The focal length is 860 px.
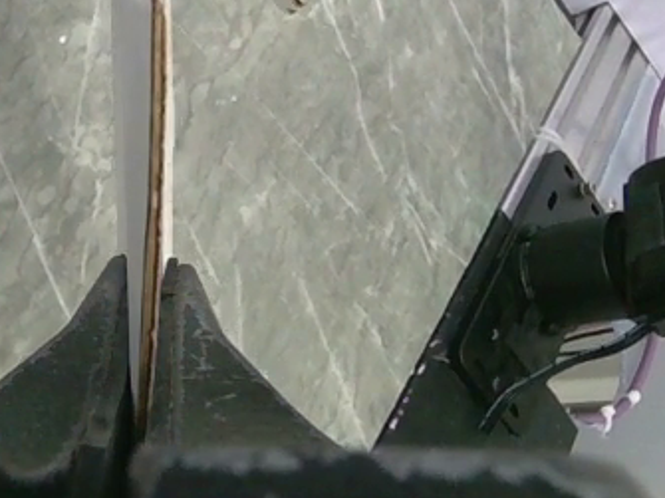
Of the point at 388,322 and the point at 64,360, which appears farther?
the point at 388,322

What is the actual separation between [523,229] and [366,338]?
0.518 feet

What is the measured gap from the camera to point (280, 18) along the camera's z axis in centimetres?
46.6

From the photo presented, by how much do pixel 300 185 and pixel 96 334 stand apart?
34.9 cm

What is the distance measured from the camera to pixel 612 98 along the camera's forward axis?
70.4 centimetres

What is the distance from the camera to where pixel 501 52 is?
2.007 ft

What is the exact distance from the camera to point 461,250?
0.532m

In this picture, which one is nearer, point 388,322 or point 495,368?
point 388,322

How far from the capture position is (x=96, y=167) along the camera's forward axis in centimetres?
36.4

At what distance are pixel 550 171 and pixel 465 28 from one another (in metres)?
0.112

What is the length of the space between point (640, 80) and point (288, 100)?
403 millimetres

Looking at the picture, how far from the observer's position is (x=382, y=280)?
478mm

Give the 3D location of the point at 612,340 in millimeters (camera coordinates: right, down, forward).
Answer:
(172, 56, 580)

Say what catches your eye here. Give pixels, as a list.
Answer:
- paper box [159,102]

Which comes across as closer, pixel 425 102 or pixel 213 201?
pixel 213 201

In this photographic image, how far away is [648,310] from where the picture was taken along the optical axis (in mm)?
489

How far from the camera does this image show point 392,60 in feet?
1.721

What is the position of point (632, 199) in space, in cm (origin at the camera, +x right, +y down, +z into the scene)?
(15.9, -2.8, 49.3)
